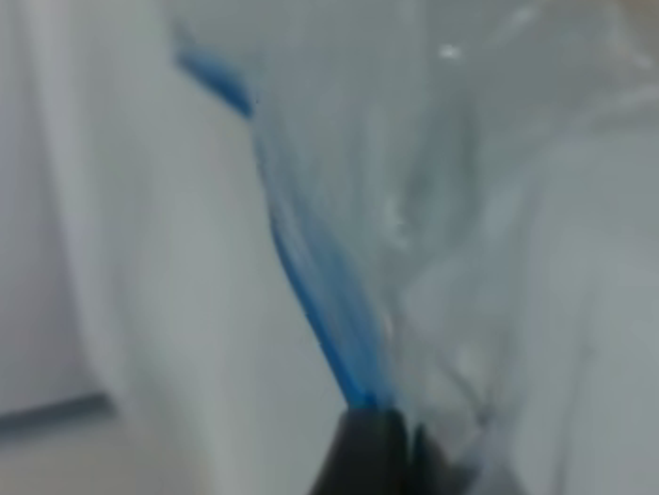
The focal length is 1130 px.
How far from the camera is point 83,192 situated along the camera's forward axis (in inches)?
26.03

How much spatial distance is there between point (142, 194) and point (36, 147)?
31.4 centimetres

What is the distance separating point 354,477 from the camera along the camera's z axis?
0.329 ft

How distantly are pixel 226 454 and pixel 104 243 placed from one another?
19.2cm

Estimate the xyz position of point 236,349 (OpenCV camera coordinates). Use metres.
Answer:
(-0.036, 0.039, 0.440)

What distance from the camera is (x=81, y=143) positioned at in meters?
0.646

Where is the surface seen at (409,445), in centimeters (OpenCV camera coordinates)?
(0.8, 1.9, 10.7)

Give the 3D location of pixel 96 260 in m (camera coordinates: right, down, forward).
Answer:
(-0.134, 0.007, 0.660)

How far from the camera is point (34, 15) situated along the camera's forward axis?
28.43 inches

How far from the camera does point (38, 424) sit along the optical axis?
1304 mm

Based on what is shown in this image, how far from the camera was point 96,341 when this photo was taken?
0.706 meters

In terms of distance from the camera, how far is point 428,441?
0.357 ft

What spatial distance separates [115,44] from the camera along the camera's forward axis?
0.533 meters

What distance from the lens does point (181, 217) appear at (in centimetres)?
47.9
